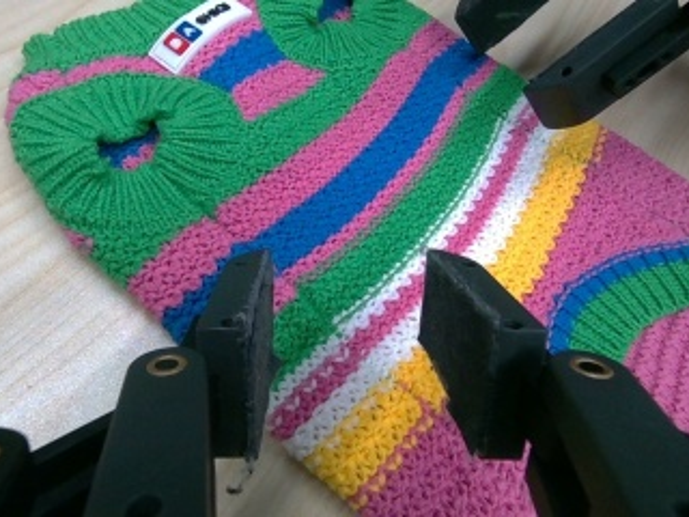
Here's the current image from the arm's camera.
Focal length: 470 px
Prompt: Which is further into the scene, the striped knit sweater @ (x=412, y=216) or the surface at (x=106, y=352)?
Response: The striped knit sweater @ (x=412, y=216), I'd say.

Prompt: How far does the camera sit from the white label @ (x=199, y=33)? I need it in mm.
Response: Its depth is about 158 millimetres.

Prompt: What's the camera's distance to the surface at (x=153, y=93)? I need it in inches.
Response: It's roughly 5.8 inches from the lens.

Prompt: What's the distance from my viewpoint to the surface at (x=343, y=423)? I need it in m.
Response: About 0.114 metres.

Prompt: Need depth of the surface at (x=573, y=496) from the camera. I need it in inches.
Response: About 2.5 inches.

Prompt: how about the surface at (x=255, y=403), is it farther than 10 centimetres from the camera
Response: no

